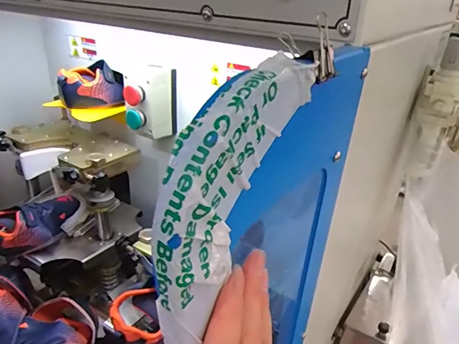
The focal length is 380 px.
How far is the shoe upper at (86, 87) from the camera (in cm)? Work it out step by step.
Edge pixels: (57, 83), (123, 83)
True span ≈ 13.5 cm
Span in pixels = 123 - 57 = 66 px
Depth = focal length * true span / span in pixels = 380 * 13.5 / 66 = 77.7 cm
